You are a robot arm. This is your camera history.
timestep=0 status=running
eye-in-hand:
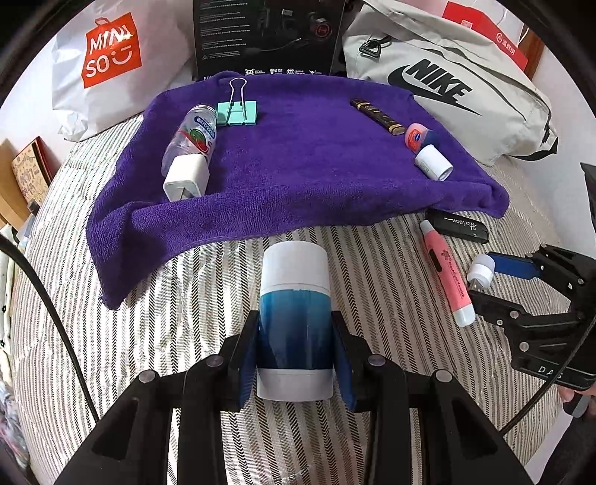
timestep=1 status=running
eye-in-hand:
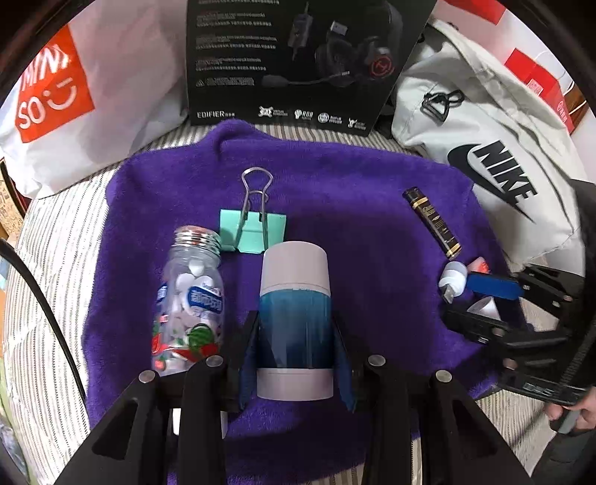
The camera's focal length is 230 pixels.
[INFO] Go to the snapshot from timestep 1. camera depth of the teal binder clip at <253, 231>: 140 mm
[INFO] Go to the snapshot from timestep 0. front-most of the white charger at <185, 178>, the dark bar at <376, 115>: the white charger
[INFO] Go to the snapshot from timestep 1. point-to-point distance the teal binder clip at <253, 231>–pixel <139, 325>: 91 mm
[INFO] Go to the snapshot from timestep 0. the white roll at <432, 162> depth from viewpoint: 176 mm
